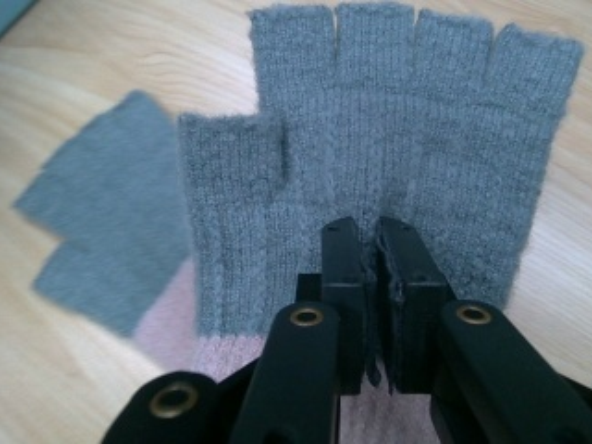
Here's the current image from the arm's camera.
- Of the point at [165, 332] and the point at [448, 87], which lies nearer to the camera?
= point at [448, 87]
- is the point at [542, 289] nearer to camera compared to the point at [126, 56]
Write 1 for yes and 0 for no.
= 1
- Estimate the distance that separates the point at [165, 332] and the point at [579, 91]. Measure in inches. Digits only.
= 9.8
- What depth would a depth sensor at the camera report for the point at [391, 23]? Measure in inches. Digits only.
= 4.3
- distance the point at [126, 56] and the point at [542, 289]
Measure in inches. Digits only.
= 10.4
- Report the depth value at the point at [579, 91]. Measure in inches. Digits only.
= 8.1
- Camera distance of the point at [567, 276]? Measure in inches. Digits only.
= 7.2
